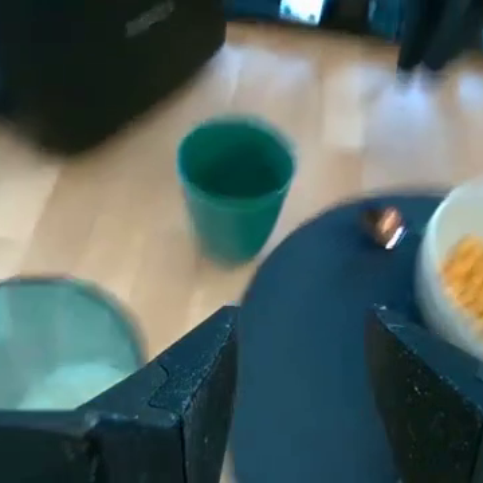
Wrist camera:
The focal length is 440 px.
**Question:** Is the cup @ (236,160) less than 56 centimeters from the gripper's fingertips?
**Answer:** Yes.

